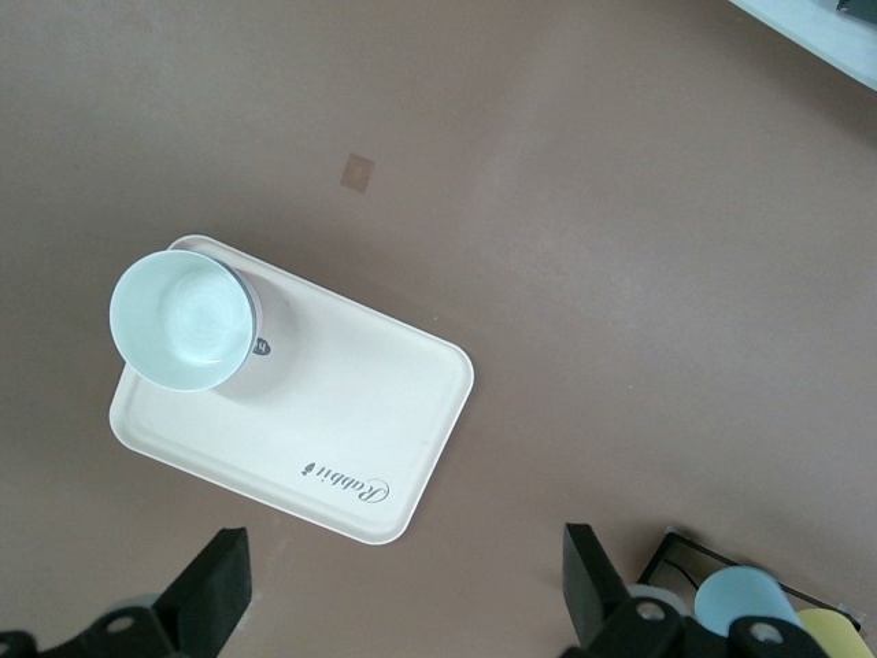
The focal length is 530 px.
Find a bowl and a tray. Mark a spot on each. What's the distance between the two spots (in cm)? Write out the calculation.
Bowl: at (184, 311), depth: about 47.6 cm
Tray: at (330, 428), depth: about 51.5 cm
Gap in the image plane: about 16.7 cm
Depth gap = 51.5 - 47.6 = 3.9 cm
Straight-line distance = sqrt(gap in the image plane^2 + depth gap^2) = sqrt(16.7^2 + 3.9^2) = 17.1 cm
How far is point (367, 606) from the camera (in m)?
0.550
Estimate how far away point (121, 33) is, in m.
0.454
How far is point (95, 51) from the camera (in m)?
0.456
